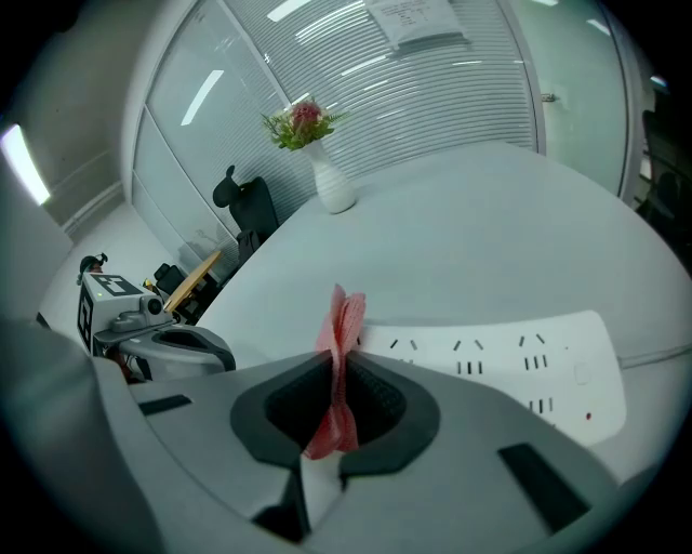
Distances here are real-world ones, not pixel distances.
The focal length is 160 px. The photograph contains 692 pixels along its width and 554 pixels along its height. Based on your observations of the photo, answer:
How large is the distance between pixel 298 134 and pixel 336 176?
0.15 m

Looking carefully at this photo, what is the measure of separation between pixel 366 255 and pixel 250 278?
0.35 meters

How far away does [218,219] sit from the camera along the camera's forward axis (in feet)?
4.49

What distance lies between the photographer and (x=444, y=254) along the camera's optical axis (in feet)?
0.63

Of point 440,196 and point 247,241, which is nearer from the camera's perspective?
point 440,196

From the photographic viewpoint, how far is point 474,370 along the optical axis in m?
0.07

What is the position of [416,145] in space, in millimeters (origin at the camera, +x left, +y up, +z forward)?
(-345, 587, 614)

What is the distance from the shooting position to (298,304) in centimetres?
25.1

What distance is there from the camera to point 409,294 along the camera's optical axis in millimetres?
177

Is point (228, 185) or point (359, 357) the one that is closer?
point (359, 357)

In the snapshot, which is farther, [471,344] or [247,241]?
[247,241]

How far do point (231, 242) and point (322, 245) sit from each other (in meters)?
1.69

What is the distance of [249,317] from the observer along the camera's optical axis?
0.29 meters

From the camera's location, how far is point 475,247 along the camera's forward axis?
0.576 ft

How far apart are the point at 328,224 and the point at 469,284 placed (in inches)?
14.84

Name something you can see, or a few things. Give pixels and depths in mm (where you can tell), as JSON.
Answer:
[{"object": "pink cloth", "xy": [340, 357], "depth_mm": 95}, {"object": "power strip", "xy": [507, 352]}]

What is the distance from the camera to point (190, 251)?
2.03 m

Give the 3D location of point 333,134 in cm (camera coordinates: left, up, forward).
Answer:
(4.6, 68.2, 67.6)
